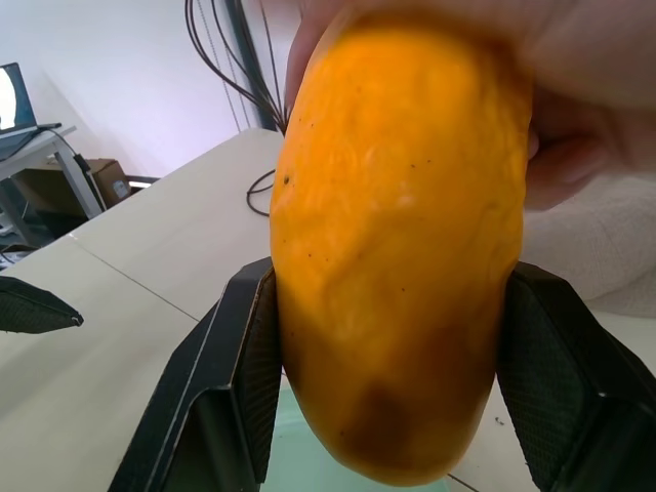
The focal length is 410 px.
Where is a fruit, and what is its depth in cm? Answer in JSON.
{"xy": [399, 256], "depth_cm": 6.4}
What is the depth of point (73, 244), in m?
0.601
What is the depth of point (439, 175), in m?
0.064
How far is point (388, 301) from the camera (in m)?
0.066
